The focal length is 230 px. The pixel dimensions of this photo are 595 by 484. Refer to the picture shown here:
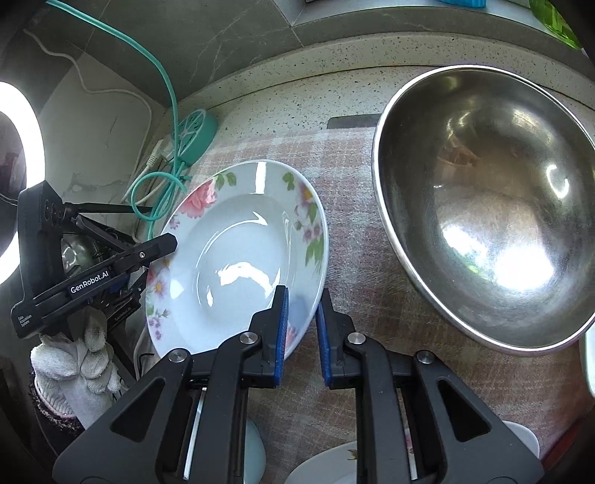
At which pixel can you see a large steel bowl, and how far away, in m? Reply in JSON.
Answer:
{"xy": [483, 209], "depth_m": 0.090}

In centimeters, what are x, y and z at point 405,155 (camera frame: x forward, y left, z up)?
(9.7, -5.1, 3.8)

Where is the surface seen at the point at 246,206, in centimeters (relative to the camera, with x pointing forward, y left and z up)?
(18.8, 4.3, 2.4)

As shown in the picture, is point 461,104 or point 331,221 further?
point 331,221

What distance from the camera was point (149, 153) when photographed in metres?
0.384

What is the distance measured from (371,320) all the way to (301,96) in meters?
0.283

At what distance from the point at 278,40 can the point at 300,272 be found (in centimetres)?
30.4

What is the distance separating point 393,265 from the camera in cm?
13.8

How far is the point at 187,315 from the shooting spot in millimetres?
175

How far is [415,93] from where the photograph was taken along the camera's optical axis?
0.299 feet

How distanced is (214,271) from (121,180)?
35.6 centimetres

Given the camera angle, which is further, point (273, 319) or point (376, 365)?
point (273, 319)

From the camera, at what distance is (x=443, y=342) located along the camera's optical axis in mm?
108

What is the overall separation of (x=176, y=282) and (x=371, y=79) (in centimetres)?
31.6

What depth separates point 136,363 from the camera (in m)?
0.269

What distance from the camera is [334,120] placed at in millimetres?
231

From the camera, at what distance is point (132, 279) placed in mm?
355

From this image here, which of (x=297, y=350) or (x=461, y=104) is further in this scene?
(x=297, y=350)
